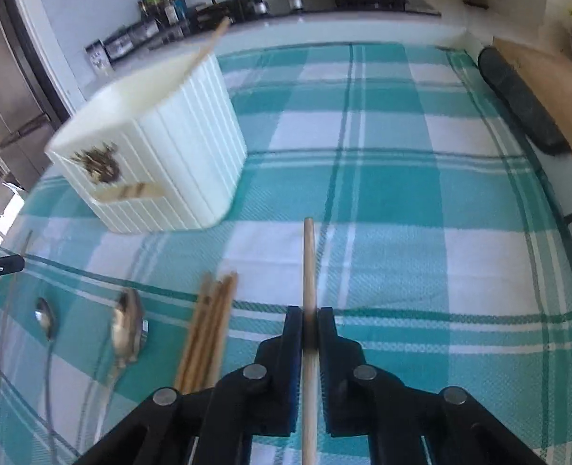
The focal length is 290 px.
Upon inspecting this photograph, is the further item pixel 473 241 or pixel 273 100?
pixel 273 100

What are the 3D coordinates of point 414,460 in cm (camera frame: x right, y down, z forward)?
(2.3, 4.3, 3.8)

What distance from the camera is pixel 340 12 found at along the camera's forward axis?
1.610 feet

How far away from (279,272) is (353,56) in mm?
423

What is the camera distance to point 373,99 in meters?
0.339

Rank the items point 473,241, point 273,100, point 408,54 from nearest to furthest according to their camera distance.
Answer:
point 473,241
point 273,100
point 408,54

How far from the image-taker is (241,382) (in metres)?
0.066

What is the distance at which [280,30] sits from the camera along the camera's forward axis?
19.02 inches

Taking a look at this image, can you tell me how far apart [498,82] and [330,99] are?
9.32 inches

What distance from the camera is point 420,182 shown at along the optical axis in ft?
0.790

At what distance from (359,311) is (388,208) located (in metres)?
0.093

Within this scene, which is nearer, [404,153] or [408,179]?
[408,179]

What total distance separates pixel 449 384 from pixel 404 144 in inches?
9.09

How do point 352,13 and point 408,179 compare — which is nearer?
point 408,179

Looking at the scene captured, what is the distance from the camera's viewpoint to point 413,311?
0.177m

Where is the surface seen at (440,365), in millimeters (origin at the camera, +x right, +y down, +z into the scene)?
(96, 84, 151)

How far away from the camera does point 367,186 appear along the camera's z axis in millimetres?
251

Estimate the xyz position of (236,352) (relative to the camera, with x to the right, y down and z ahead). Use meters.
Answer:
(-0.035, 0.082, 0.187)

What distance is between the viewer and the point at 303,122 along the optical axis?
0.331 m

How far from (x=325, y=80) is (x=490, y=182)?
283mm

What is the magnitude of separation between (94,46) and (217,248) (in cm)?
85.3

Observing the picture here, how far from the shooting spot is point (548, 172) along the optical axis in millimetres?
192

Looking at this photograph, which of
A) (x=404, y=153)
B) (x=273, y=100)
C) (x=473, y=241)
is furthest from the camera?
(x=273, y=100)
